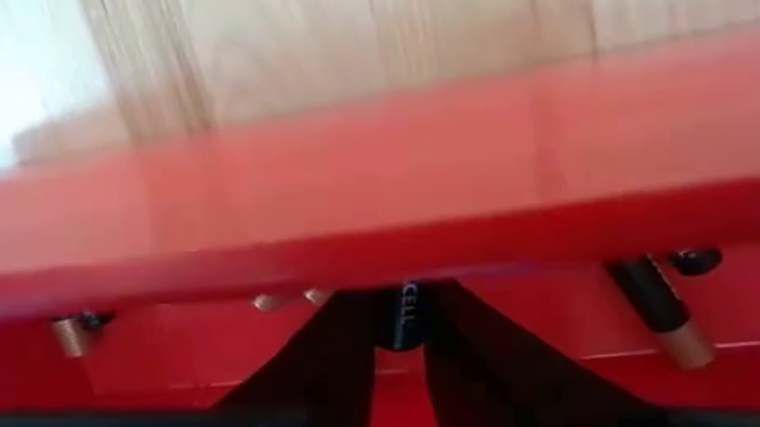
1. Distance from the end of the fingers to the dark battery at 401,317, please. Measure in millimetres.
12 millimetres
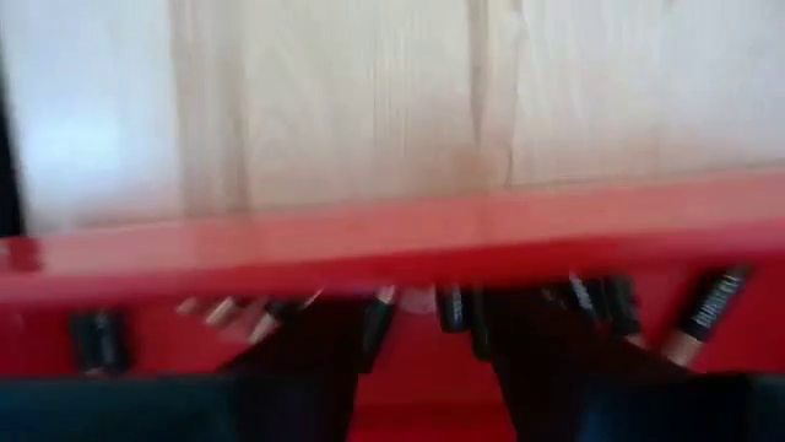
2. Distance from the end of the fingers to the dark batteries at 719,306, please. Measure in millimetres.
100 millimetres
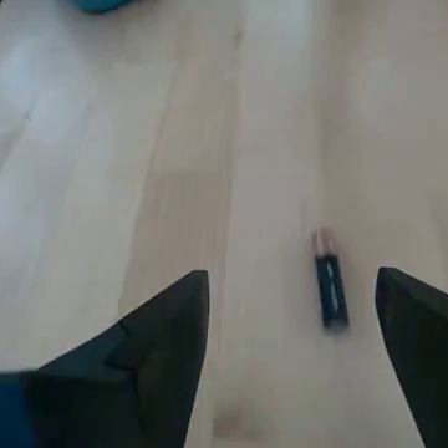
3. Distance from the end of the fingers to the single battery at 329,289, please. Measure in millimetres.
62 millimetres
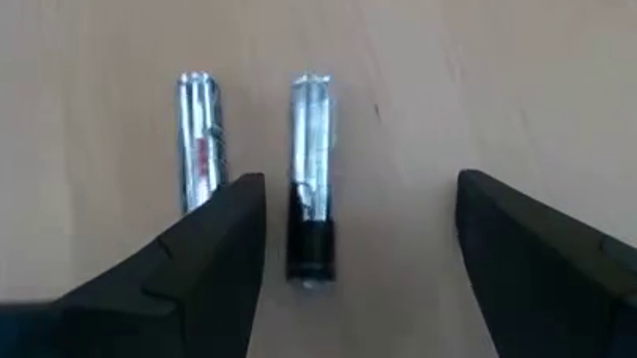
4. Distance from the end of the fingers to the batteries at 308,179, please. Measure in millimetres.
14 millimetres
